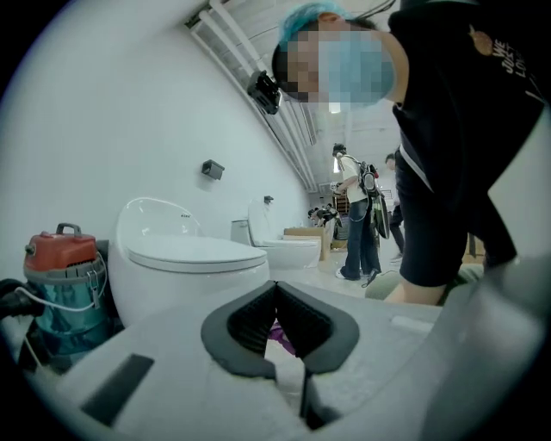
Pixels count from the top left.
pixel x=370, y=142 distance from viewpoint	2.89 metres
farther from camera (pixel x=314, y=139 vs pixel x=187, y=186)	pixel x=314, y=139
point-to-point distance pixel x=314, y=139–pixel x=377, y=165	3.04 metres
